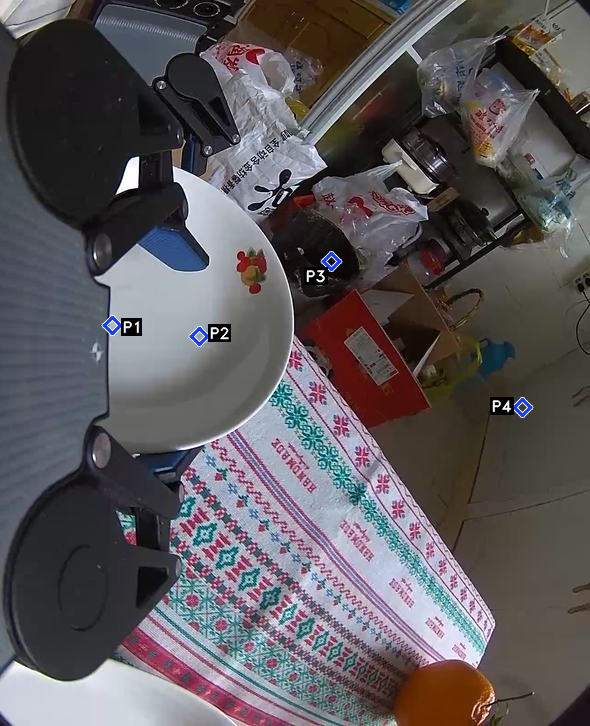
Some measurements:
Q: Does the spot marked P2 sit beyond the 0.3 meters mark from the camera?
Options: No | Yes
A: No
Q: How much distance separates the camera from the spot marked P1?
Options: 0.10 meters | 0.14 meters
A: 0.14 meters
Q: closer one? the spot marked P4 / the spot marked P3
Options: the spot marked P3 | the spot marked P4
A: the spot marked P3
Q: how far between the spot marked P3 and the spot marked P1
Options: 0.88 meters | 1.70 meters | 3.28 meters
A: 0.88 meters
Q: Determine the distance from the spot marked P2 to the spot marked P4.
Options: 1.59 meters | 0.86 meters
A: 1.59 meters
